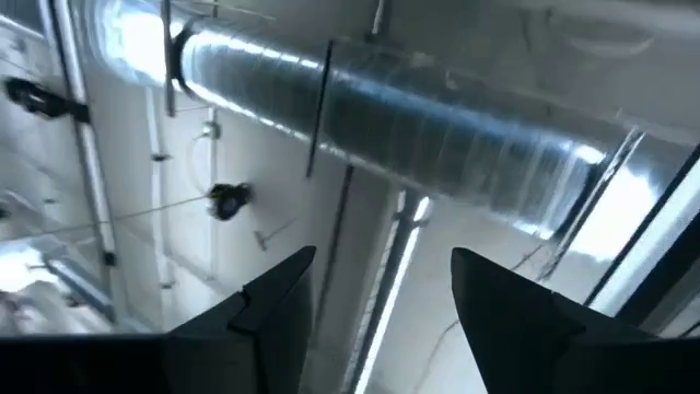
(1) What's farther from the viewpoint: pixel <534, 64> or pixel <636, 371>? Use a full sentence.
Solution: Between pixel <534, 64> and pixel <636, 371>, the object deeper in the scene is pixel <534, 64>.
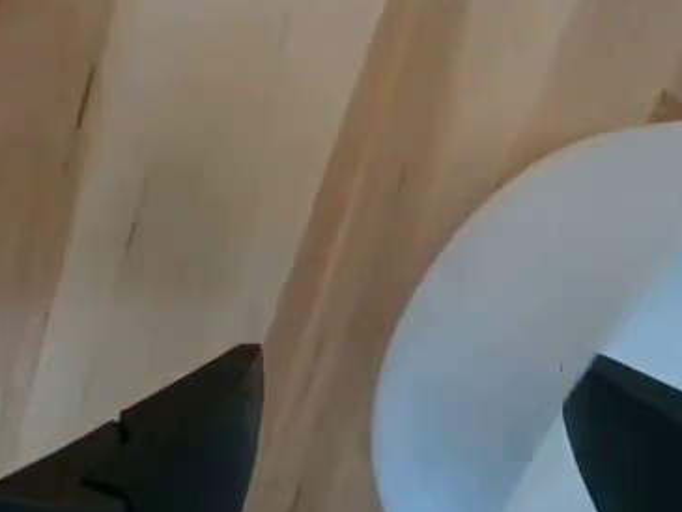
(2) What's farther from the viewpoint: pixel <436, 105> or pixel <28, 455>? Use a full sentence.
Solution: Between pixel <436, 105> and pixel <28, 455>, the object deeper in the scene is pixel <436, 105>.
